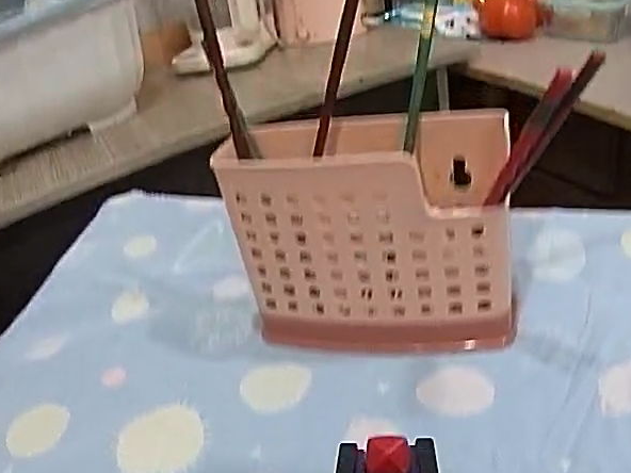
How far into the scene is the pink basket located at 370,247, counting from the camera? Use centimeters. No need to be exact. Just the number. 41
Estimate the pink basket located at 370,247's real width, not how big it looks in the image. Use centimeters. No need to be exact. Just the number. 18
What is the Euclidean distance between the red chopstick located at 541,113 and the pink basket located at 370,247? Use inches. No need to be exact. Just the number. 6
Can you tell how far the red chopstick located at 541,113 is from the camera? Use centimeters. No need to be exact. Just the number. 32
